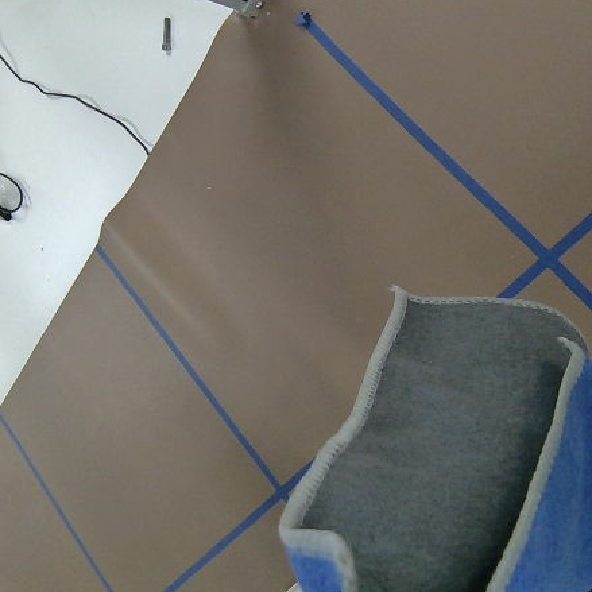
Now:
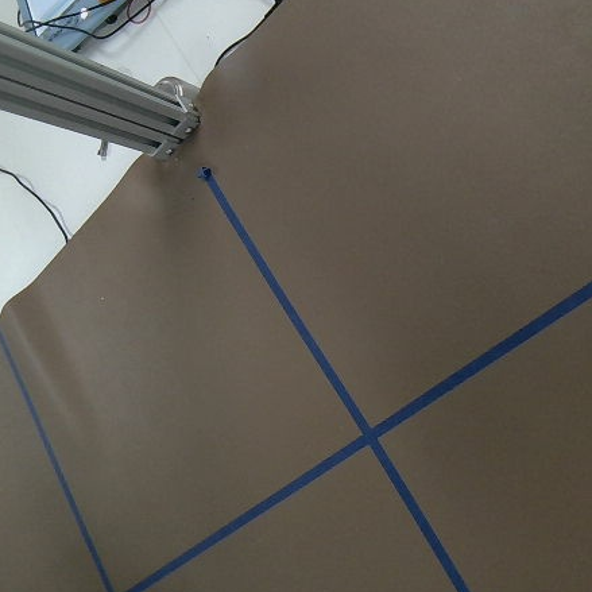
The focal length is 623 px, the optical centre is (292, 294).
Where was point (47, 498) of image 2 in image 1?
[188, 405]
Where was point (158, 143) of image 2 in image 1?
out of view
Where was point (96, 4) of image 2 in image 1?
out of view
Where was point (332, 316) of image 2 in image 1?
[483, 138]
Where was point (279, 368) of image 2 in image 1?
[428, 211]
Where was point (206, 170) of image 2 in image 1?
[306, 15]
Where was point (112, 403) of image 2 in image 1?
[241, 294]
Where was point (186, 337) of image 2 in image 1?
[313, 205]
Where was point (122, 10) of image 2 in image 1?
out of view
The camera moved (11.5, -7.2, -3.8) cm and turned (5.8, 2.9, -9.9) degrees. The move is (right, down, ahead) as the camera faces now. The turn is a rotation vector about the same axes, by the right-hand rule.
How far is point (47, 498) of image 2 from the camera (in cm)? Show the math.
Match in image 1: (188, 405)
Lens distortion: small
With the camera's turn undone = (188, 405) rotated by (-5.8, -2.9, 9.9) degrees = (129, 450)
Parallax in x = 129 - 47 = 82 px
Pixels from centre = 129 - 292 = -163 px
Depth = (focal length * move right - pixels from centre * move ahead) / parallax = (623 * 11.5 - (-163) * (-3.8)) / 82 = (7164.5 - 619.4) / 82 = 6545.1 / 82 = 79.8 cm
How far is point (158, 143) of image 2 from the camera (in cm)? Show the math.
Match in image 1: out of view, so can't triangulate
Depth by eye ≈ 66.9 cm
